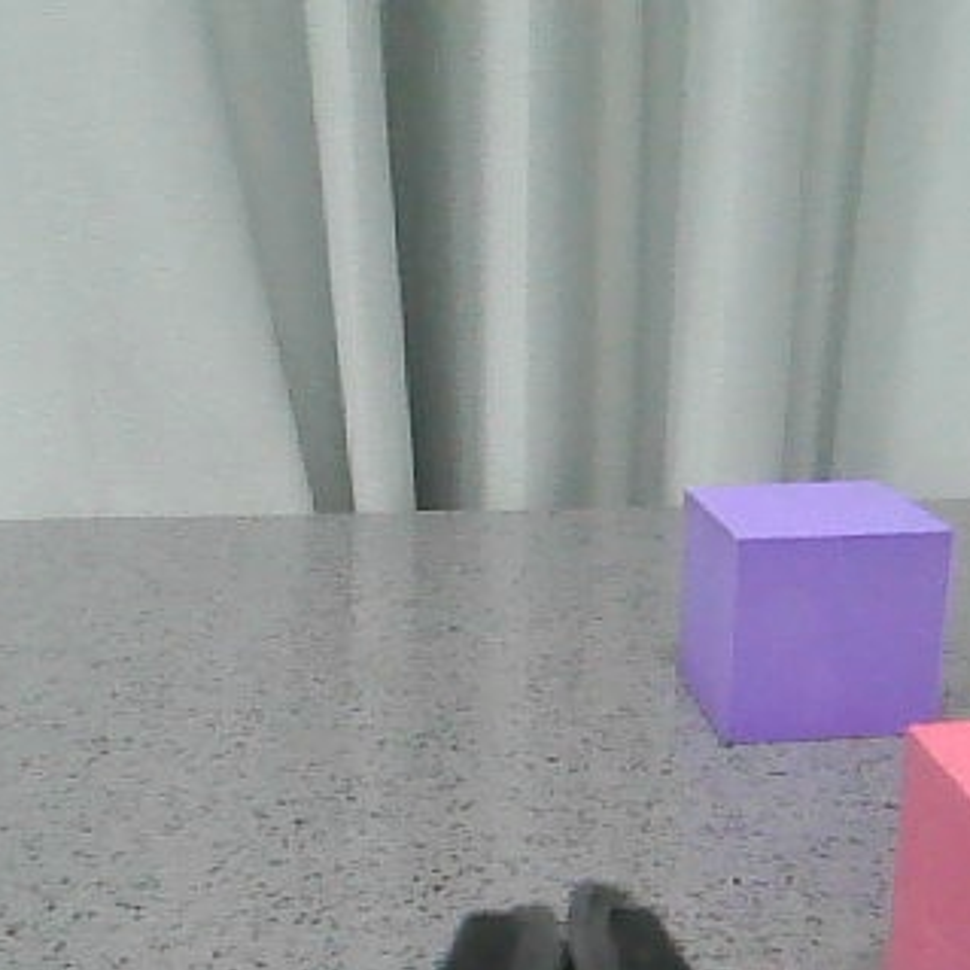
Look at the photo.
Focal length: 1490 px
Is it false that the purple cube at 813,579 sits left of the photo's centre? yes
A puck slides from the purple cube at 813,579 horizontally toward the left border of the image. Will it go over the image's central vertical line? yes
